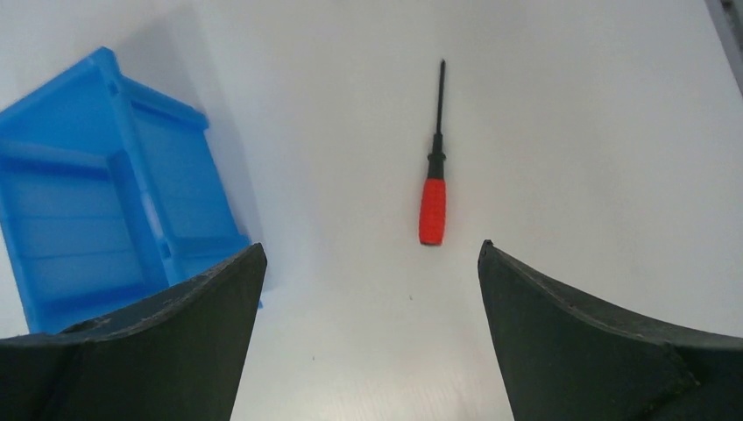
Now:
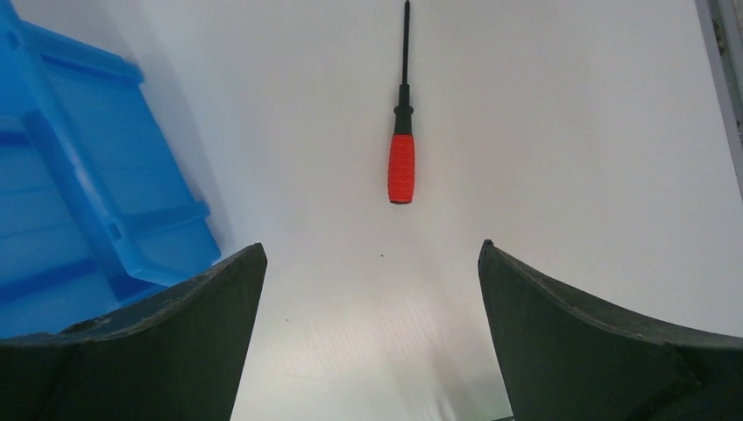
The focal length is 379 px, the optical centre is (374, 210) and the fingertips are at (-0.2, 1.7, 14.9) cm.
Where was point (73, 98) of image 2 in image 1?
[150, 138]
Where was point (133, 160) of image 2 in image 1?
[190, 193]
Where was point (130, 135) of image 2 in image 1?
[191, 171]
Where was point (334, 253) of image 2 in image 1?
[364, 292]
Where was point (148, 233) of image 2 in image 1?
[194, 256]
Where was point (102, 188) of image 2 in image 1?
[162, 211]
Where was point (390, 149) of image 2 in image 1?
[423, 193]
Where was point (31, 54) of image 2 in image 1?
[124, 100]
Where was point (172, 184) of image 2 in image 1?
[221, 217]
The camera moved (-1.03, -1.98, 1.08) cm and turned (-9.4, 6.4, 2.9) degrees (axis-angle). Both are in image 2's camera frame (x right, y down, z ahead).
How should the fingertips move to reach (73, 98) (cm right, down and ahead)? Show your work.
Match in image 1: (150, 138)
Lens distortion: small
With the camera's turn undone = (150, 138) rotated by (9.4, -6.4, -2.9) degrees = (70, 76)
Shift in y = 76 − 98 = -22 px
Pixels from centre = 76 − 210 = -134 px
Depth = (focal length × move down − pixels from centre × move ahead) / shift = (379 × (-1.98) − (-134) × 1.08) / (-22) = (-750.42 − (-144.72)) / (-22) = -605.7 / (-22) = 27.5 cm
Right of the camera ≈ -22.2 cm
Down from the camera ≈ -8.2 cm
Offset = (right, down, depth) − fingertips = (-22.2, -8.2, 27.5) − (-0.2, 1.7, 14.9) = (-22.0, -9.9, 12.6) cm
Would the fingertips close on that exact spot? no
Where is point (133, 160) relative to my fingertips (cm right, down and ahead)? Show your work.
Match in image 1: (190, 193)
Lens distortion: small
With the camera's turn undone = (190, 193) rotated by (9.4, -6.4, -2.9) degrees = (128, 138)
Shift in y = 138 − 160 = -22 px
Pixels from centre = 138 − 210 = -72 px
Depth = (focal length × move down − pixels from centre × move ahead) / shift = (379 × (-1.98) − (-72) × 1.08) / (-22) = (-750.42 − (-77.76)) / (-22) = -672.66 / (-22) = 30.6 cm
Right of the camera ≈ -19.7 cm
Down from the camera ≈ -4.0 cm
Offset = (right, down, depth) − fingertips = (-19.7, -4.0, 30.6) − (-0.2, 1.7, 14.9) = (-19.5, -5.7, 15.7) cm
Would the fingertips close on that exact spot? no
